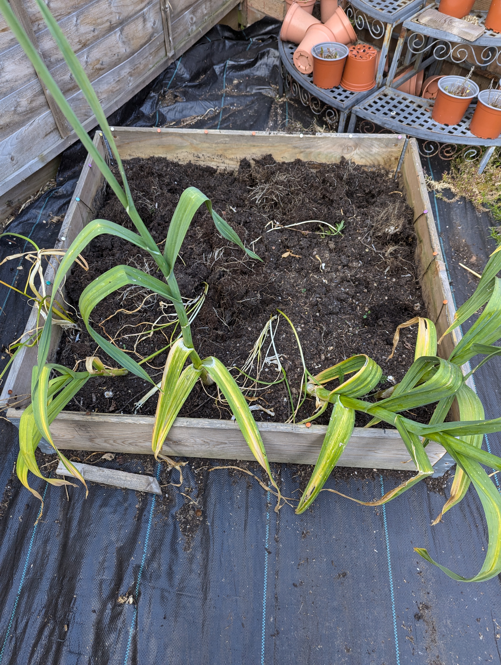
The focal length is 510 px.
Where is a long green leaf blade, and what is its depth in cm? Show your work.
Position in the image: (466, 413)
Endpoints: (438, 522), (472, 390)
Size in the image = sqrt((472 - 438)^2 + (522 - 390)^2) = 136 px
True size ≈ 24.1 cm
Depth = focal length * true size / size in the image = 510 * 24.1 / 136 = 90.4 cm
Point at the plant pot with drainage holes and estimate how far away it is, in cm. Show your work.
Position in the image: (453, 99)
Endpoints: (440, 123), (466, 78)
Size in the image = sqrt((466 - 440)^2 + (123 - 78)^2) = 52 px
True size ≈ 15.7 cm
Depth = focal length * true size / size in the image = 510 * 15.7 / 52 = 154.0 cm
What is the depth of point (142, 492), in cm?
109.7
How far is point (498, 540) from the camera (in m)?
0.758
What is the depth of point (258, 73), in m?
1.898
